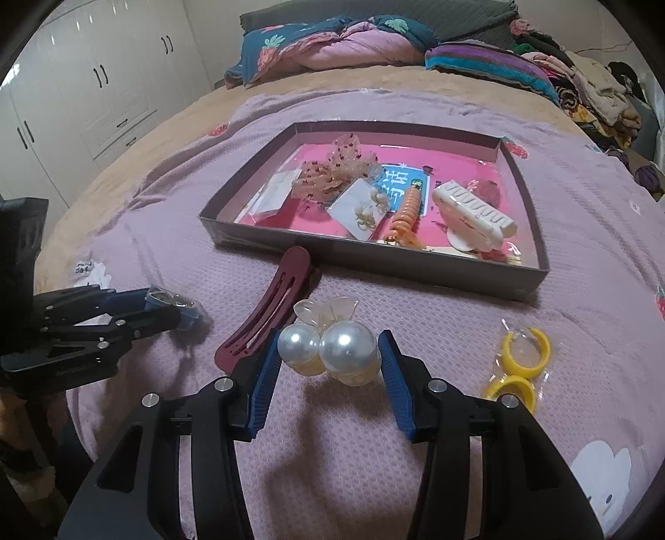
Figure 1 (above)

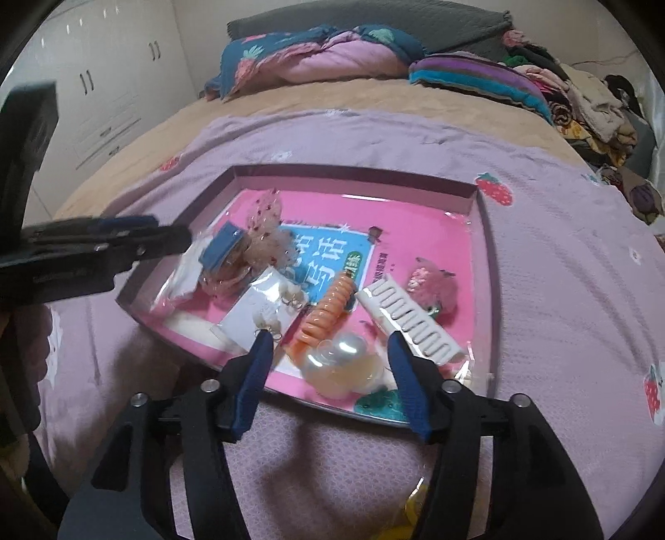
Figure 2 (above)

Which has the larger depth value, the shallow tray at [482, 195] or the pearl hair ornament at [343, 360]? Seen from the camera, of the shallow tray at [482, 195] and the pearl hair ornament at [343, 360] the further one is the shallow tray.
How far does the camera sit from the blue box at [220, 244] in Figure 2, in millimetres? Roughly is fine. The blue box at [220, 244] in Figure 2 lies at roughly 189 millimeters from the camera.
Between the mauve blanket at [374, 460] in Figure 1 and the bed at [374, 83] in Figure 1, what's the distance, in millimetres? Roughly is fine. The mauve blanket at [374, 460] in Figure 1 and the bed at [374, 83] in Figure 1 are 837 millimeters apart.
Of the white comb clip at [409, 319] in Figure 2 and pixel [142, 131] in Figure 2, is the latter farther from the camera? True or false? true
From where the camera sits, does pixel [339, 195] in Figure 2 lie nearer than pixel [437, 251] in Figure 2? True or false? false
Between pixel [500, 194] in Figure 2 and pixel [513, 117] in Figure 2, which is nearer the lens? Of pixel [513, 117] in Figure 2 and pixel [500, 194] in Figure 2, the shallower in depth is pixel [500, 194] in Figure 2.
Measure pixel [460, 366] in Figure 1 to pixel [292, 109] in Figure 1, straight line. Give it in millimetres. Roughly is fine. Going straight from pixel [460, 366] in Figure 1 to pixel [292, 109] in Figure 1 covers 545 millimeters.
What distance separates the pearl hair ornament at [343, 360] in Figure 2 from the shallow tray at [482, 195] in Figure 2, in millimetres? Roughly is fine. The shallow tray at [482, 195] in Figure 2 lies at a distance from the pearl hair ornament at [343, 360] in Figure 2 of about 206 millimeters.
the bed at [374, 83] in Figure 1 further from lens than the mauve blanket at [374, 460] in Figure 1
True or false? true
